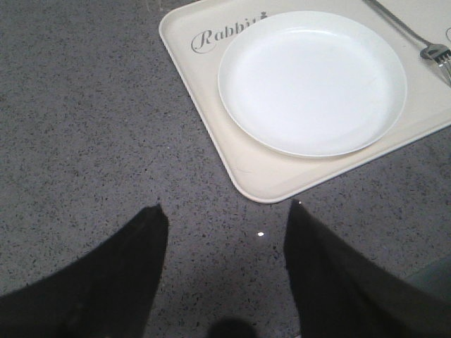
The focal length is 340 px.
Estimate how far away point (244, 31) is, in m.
0.378
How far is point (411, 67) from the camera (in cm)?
36.6
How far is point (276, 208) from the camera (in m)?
0.302
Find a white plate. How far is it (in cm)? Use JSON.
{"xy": [312, 84], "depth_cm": 36.2}
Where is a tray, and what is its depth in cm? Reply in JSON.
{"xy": [198, 31], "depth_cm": 41.1}
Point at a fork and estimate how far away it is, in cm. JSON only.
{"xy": [437, 52], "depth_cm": 37.3}
